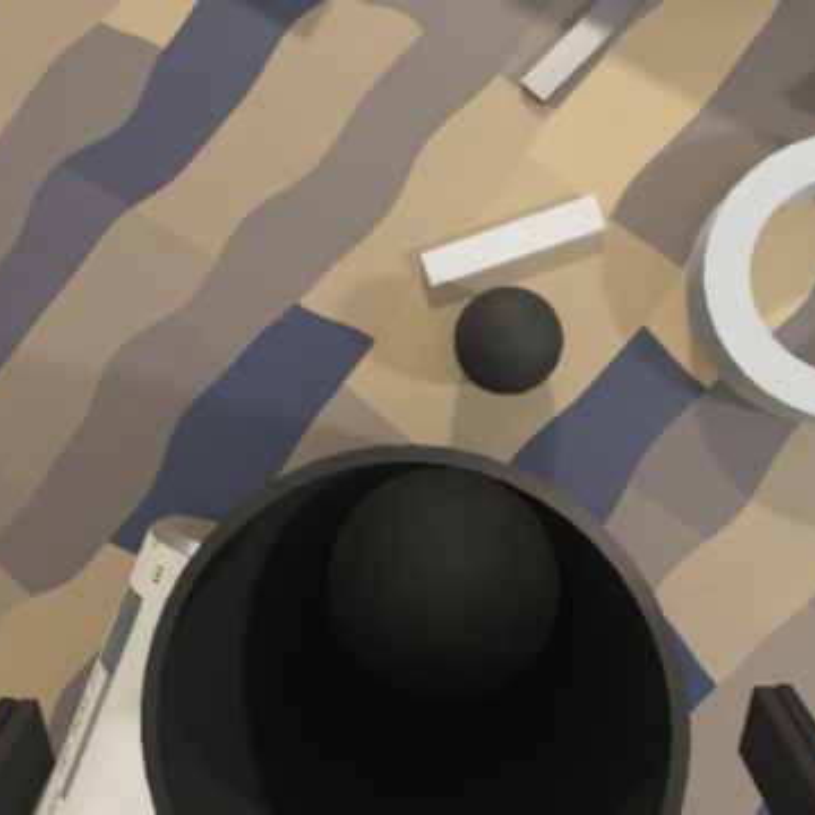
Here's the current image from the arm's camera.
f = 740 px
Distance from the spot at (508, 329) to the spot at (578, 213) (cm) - 7.2 centimeters
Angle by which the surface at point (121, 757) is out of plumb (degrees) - 86 degrees
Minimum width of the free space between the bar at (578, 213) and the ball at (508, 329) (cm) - 1.6 centimeters
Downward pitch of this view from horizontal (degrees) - 83 degrees
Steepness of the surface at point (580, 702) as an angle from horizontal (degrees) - 89 degrees
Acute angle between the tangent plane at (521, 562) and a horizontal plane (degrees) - 0 degrees
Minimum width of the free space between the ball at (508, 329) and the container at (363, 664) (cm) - 2.7 centimeters
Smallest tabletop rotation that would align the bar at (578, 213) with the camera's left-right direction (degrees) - 18 degrees
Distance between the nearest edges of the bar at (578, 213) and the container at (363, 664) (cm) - 7.1 centimeters
